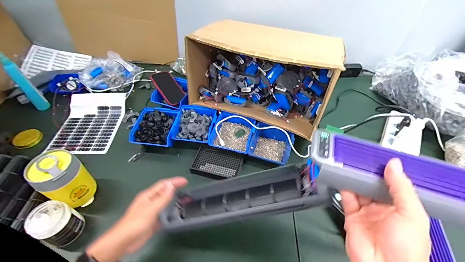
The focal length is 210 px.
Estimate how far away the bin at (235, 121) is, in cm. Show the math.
Endpoints: (209, 131), (249, 144)
Real size ≈ 12.6 cm
Size in the image = sqrt((249 - 209)^2 + (144 - 131)^2) = 42 px
Depth = focal length * real size / size in the image = 210 * 12.6 / 42 = 63.0 cm
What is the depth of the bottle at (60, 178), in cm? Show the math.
Endpoints: (29, 161), (93, 200)
Real size ≈ 17.5 cm
Size in the image = sqrt((93 - 29)^2 + (200 - 161)^2) = 75 px
Depth = focal length * real size / size in the image = 210 * 17.5 / 75 = 49.0 cm
